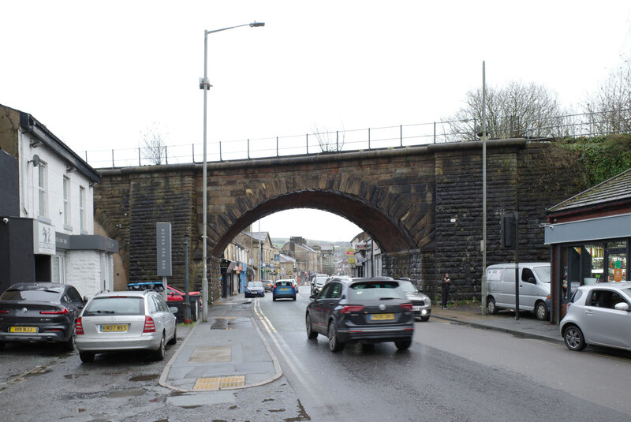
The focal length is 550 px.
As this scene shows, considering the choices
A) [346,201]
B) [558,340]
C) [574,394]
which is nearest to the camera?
[574,394]

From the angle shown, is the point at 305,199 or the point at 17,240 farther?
the point at 305,199

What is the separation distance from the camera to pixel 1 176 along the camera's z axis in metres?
15.2

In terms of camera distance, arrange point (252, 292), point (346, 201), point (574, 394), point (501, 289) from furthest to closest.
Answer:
1. point (252, 292)
2. point (346, 201)
3. point (501, 289)
4. point (574, 394)

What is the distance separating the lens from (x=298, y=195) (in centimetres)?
3281

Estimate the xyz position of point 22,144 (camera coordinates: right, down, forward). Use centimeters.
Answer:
(-881, -199, 1658)

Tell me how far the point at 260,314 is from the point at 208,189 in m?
9.61

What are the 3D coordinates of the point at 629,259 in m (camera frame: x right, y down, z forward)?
(7.87, 1.21, 13.85)

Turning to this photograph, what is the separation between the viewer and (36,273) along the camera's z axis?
17.3m

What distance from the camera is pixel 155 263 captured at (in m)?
31.0

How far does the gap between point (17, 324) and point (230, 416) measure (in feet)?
23.9

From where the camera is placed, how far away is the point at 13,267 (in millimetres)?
15312

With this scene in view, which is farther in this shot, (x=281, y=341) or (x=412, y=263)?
(x=412, y=263)

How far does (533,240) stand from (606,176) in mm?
4545

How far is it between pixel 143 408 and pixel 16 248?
10639mm

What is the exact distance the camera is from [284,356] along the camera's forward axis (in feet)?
36.9

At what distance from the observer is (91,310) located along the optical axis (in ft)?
34.7

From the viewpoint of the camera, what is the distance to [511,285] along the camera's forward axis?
66.9ft

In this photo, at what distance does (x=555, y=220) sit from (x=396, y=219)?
476 inches

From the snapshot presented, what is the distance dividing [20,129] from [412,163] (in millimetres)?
18645

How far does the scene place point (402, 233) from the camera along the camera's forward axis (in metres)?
30.5

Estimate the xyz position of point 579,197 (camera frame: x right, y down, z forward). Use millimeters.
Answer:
(8200, -417, 17141)

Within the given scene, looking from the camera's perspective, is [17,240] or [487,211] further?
[487,211]
